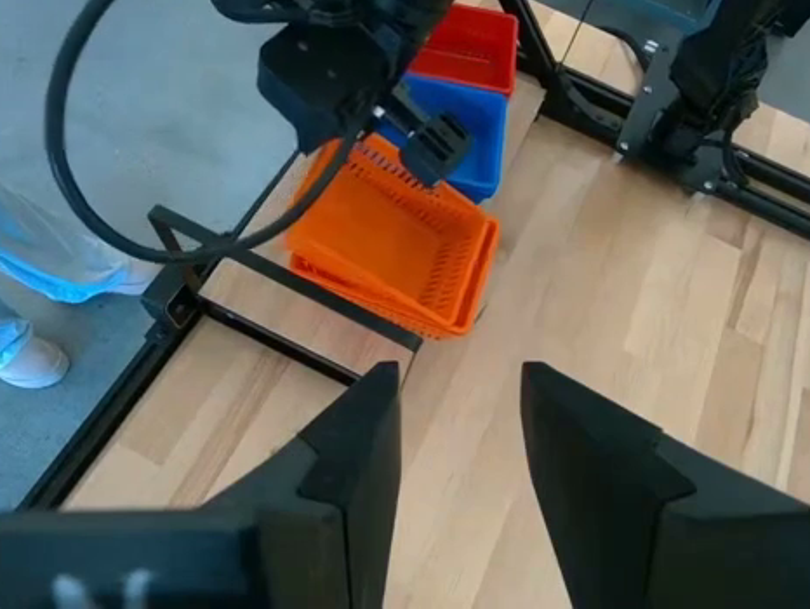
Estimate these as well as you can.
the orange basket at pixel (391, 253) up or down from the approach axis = down
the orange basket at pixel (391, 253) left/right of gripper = left
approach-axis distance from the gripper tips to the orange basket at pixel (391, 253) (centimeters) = 39.3
